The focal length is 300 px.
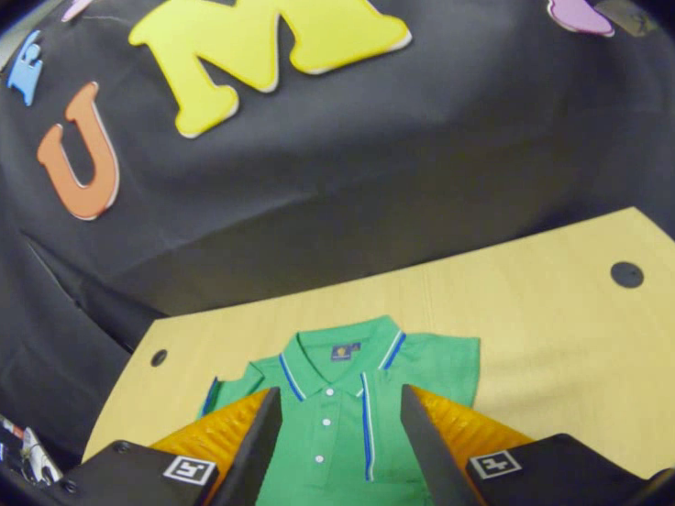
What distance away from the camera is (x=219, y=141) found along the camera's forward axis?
0.37 meters

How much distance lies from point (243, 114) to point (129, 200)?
0.29 m

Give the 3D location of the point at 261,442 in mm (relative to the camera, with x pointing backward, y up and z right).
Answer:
(-93, -86, -30)

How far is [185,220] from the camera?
1.490ft

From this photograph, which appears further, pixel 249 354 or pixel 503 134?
pixel 249 354

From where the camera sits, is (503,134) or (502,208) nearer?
(503,134)

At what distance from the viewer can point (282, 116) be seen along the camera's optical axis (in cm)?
34.1

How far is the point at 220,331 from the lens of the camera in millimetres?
513

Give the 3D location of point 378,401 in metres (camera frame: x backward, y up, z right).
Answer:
(-0.283, -0.183, 0.045)

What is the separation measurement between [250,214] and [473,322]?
14.13 inches

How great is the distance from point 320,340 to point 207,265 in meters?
0.27

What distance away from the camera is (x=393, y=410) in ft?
0.87

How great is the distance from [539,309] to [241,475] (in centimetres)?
37.0

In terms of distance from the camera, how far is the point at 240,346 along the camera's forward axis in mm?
456

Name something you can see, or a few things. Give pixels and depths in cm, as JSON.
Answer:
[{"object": "green polo shirt", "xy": [342, 449], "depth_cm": 24.4}, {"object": "wooden table", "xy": [572, 340], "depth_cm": 24.1}]

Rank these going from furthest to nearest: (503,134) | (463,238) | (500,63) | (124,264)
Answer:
(124,264)
(463,238)
(503,134)
(500,63)

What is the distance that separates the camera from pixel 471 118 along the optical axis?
30.9 cm

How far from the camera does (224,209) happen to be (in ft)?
1.43
